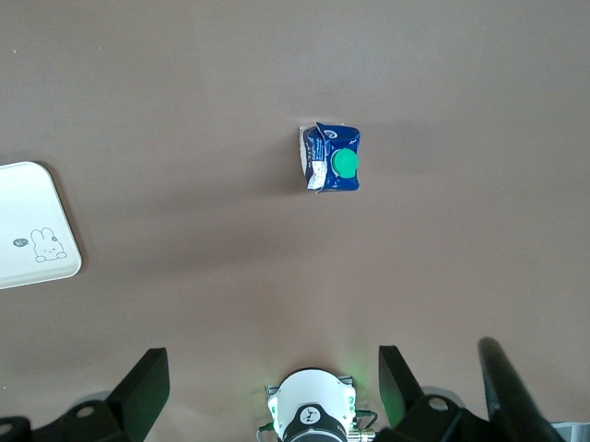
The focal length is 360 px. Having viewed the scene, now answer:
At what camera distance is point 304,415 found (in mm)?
649

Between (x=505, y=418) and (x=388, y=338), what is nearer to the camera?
(x=505, y=418)

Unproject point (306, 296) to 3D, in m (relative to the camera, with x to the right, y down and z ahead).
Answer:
(0.018, 0.147, 0.701)

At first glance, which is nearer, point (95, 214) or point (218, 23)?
point (218, 23)

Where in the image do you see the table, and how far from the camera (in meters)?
(269, 361), 0.745 meters

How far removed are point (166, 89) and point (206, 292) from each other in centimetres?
37.5

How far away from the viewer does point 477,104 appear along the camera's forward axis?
0.600 metres

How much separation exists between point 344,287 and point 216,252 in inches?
10.06

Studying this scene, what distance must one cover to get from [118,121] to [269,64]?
27.2cm

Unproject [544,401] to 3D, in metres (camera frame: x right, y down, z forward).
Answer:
(0.550, 0.400, 0.787)

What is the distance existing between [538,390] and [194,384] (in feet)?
2.472

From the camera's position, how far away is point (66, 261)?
0.666 m

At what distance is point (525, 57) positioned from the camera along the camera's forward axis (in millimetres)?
579

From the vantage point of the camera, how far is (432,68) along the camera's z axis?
1.911 feet

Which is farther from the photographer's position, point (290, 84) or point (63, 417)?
point (290, 84)

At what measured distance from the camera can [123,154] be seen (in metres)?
0.615

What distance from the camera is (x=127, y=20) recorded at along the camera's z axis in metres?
0.555

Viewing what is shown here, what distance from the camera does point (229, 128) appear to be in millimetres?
606
